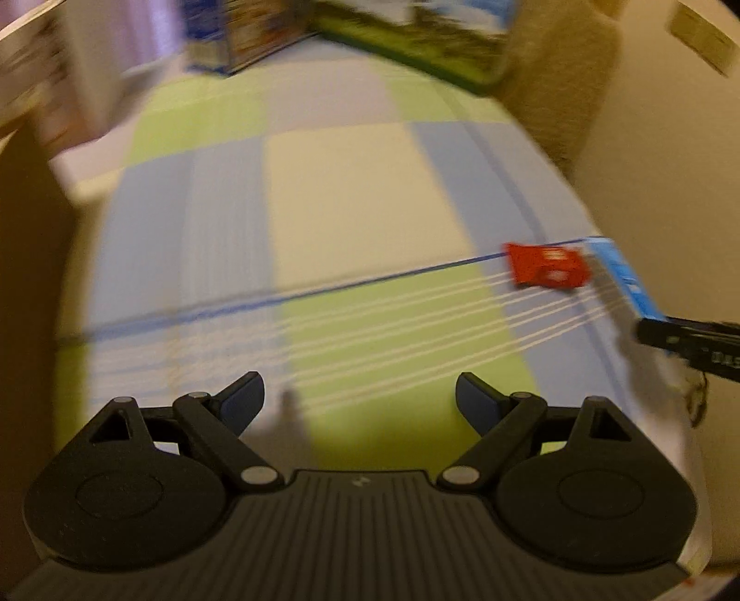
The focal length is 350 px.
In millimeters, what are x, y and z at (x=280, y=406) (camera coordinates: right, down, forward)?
(-45, 64, 183)

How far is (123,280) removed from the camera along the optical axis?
206 mm

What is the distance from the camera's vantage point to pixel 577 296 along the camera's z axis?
24.1cm

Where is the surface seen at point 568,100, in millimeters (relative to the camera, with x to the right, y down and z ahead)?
(461, -426, 573)

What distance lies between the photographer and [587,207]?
736 mm

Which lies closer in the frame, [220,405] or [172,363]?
[220,405]

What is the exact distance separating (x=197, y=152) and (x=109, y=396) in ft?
0.727

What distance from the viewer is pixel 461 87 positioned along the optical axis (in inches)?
14.72

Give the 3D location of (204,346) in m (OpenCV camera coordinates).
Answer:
(-0.096, 0.033, 0.194)

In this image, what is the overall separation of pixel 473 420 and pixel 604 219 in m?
0.838

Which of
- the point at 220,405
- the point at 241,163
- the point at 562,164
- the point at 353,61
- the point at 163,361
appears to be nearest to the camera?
the point at 220,405

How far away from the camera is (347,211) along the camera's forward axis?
0.254 metres

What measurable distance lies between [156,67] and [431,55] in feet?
1.304

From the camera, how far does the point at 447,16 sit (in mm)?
304

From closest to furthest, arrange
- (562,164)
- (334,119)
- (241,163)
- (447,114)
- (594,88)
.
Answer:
(241,163) → (334,119) → (447,114) → (594,88) → (562,164)

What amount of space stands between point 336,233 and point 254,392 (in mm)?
143

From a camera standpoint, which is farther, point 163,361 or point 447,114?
point 447,114

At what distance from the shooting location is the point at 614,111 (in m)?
0.558

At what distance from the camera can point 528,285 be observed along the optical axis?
0.240 meters

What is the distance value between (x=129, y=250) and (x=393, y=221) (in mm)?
205

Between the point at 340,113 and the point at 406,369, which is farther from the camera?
the point at 340,113

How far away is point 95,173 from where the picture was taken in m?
0.253

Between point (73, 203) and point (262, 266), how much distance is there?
0.192 metres
